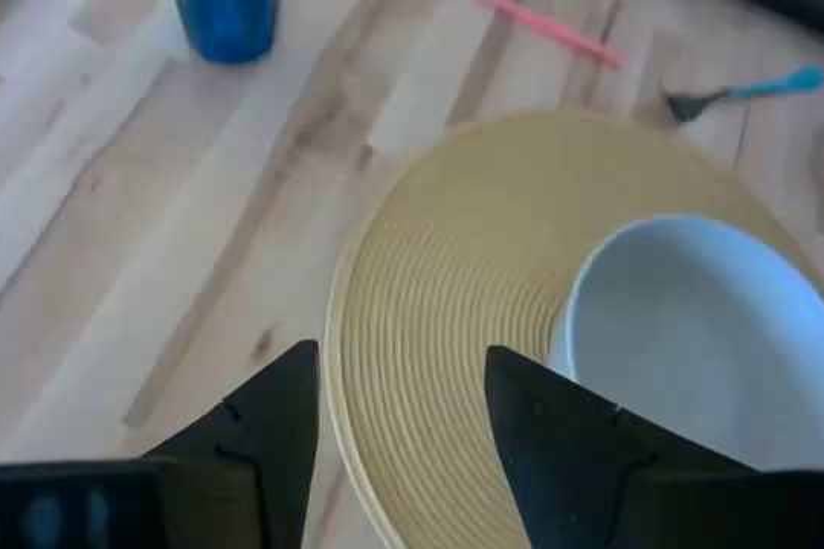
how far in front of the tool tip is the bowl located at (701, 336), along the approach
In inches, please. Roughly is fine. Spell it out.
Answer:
Eight inches.
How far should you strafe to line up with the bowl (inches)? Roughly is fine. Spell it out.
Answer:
Right eight inches.
